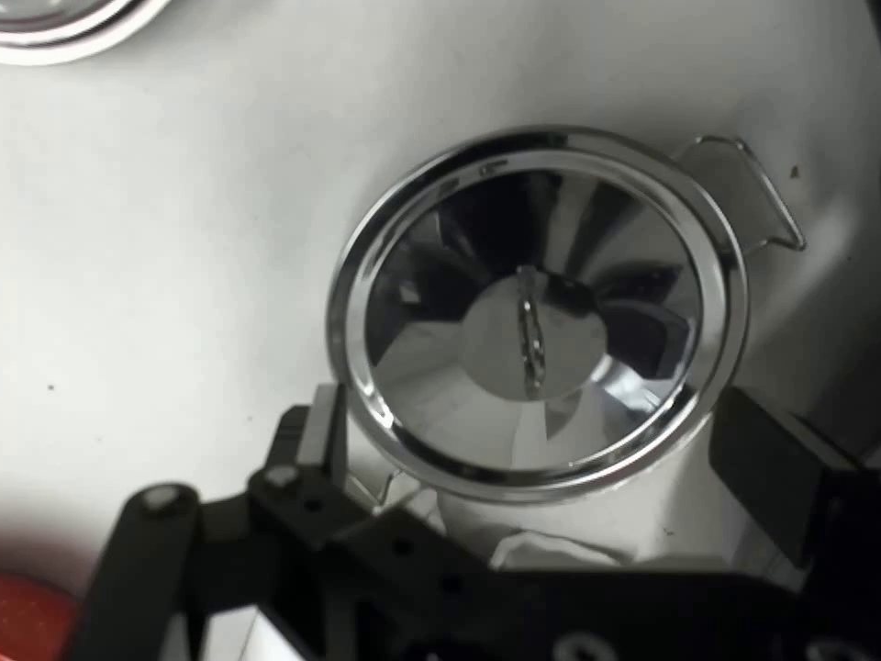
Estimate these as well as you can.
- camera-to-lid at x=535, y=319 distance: 168 mm
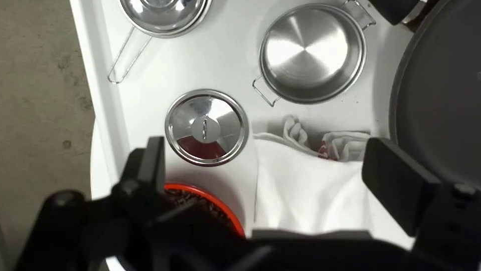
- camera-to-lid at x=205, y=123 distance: 432 mm
